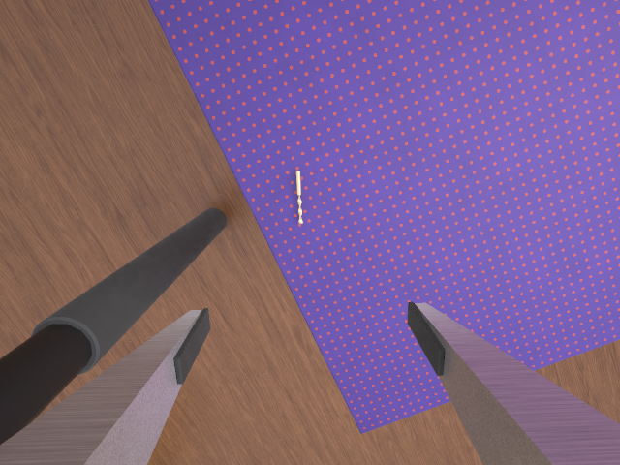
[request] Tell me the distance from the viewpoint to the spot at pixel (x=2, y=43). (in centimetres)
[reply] 103.7 centimetres
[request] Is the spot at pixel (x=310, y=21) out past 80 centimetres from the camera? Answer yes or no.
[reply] no
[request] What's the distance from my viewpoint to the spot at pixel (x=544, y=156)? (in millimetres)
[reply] 413 millimetres
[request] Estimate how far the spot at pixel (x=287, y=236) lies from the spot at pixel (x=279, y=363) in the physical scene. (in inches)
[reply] 41.5 inches
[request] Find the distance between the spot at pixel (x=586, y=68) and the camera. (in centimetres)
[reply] 38.8 centimetres
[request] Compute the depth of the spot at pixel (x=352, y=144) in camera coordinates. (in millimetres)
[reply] 405 millimetres
